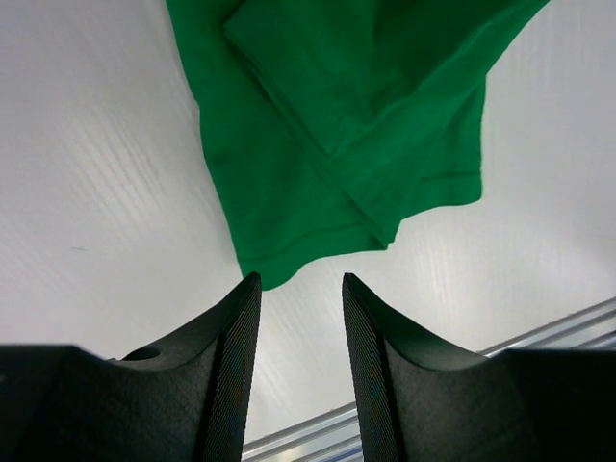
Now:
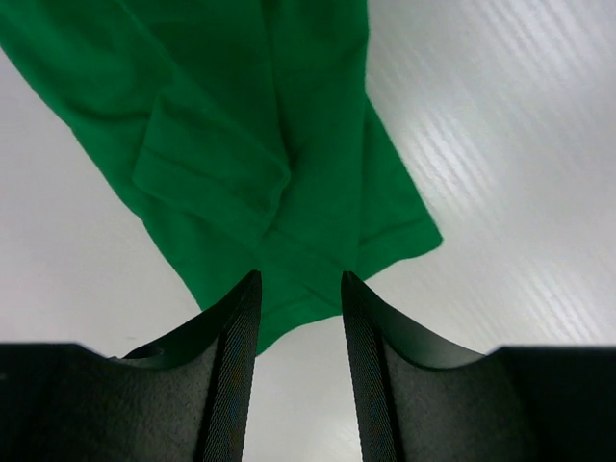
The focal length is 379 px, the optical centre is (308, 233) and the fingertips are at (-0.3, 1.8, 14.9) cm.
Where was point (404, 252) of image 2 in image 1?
[448, 199]
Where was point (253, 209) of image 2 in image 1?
[353, 119]
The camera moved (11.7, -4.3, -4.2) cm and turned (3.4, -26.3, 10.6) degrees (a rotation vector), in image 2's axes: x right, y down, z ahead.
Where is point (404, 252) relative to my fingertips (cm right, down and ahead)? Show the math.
Match in image 1: (448, 199)
Lens distortion: small
With the camera's turn undone = (448, 199) rotated by (-3.4, 26.3, -10.6) degrees = (693, 160)
Shift in x = 693 - 404 = 289 px
Pixels from centre = 693 - 308 = 385 px
Depth = (focal length × move right - pixels from centre × move ahead) / shift = (379 × 11.7 - 385 × (-4.2)) / 289 = (4434.3 - (-1617)) / 289 = 6051.3 / 289 = 20.9 cm
Right of the camera = (x - centre x) × depth / focal length = (404 - 308) × 20.9 / 379 = 5.3 cm
Down from the camera = (y - centre y) × depth / focal length = (252 - 233) × 20.9 / 379 = 1.0 cm
Offset = (right, down, depth) - fingertips = (5.3, 1.0, 20.9) - (-0.3, 1.8, 14.9) = (5.6, -0.8, 6.0) cm
Would the fingertips close on that exact spot? no
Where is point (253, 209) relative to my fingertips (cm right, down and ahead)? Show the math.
Match in image 1: (353, 119)
Lens distortion: small
With the camera's turn undone = (353, 119) rotated by (-3.4, 26.3, -10.6) degrees = (525, 102)
Shift in x = 525 - 253 = 272 px
Pixels from centre = 525 - 308 = 217 px
Depth = (focal length × move right - pixels from centre × move ahead) / shift = (379 × 11.7 - 217 × (-4.2)) / 272 = (4434.3 - (-911.4)) / 272 = 5345.7 / 272 = 19.7 cm
Right of the camera = (x - centre x) × depth / focal length = (253 - 308) × 19.7 / 379 = -2.9 cm
Down from the camera = (y - centre y) × depth / focal length = (209 - 233) × 19.7 / 379 = -1.2 cm
Offset = (right, down, depth) - fingertips = (-2.9, -1.2, 19.7) - (-0.3, 1.8, 14.9) = (-2.6, -3.0, 4.8) cm
Would the fingertips close on that exact spot? no
